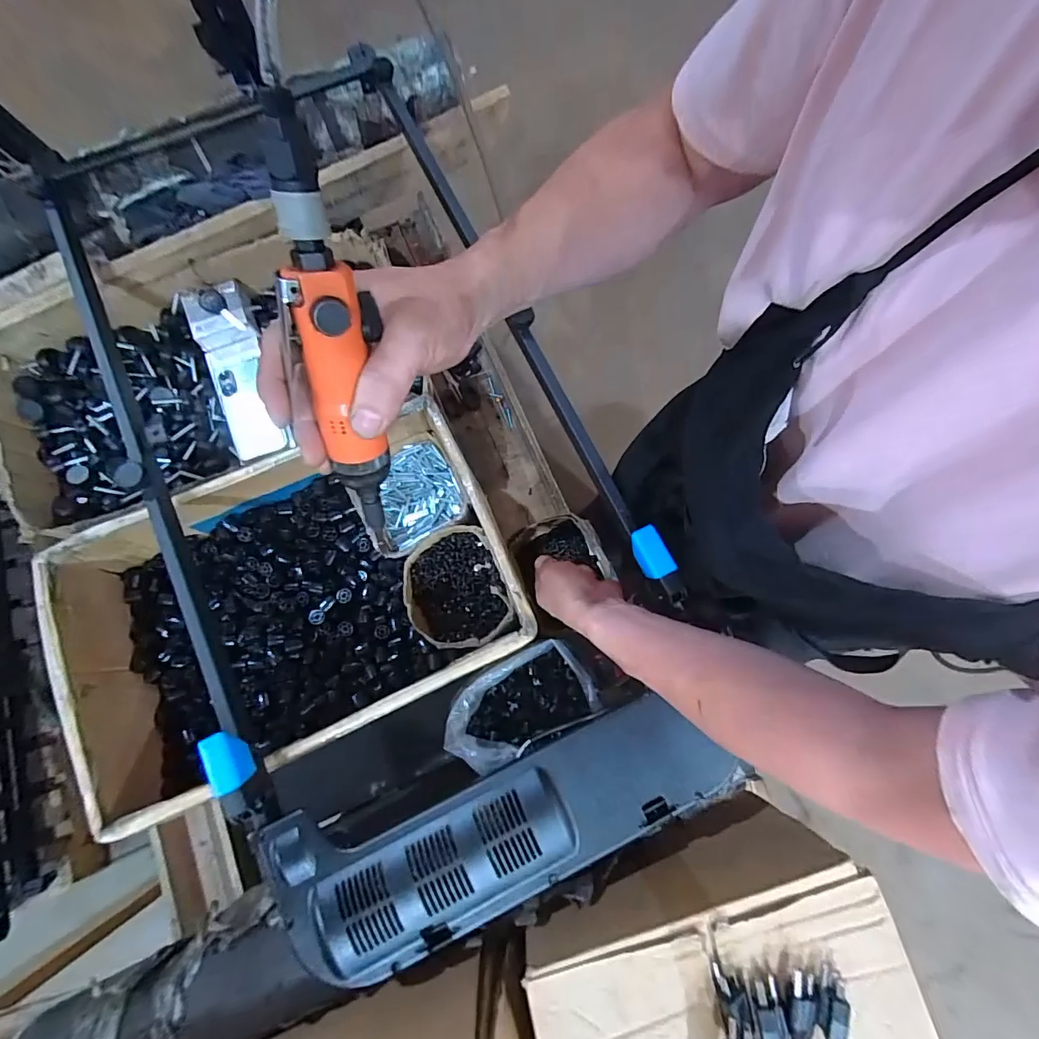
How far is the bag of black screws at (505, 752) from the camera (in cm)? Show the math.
Opposite edges: (443, 747), (583, 667)
Actual span across the view ~ 19.3 cm
Apparent span = sqrt((583 - 443)**2 + (747 - 667)**2) = 161 px
Focal length ~ 480 px
Depth = focal length * actual span / apparent span = 480 * 19.3 / 161 = 57.5 cm
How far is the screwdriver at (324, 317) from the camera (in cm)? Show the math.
Opposite edges: (277, 83), (386, 552)
Actual span across the view ~ 29.4 cm
Apparent span = sqrt((386 - 277)**2 + (552 - 83)**2) = 481 px
Depth = focal length * actual span / apparent span = 480 * 29.4 / 481 = 29.3 cm
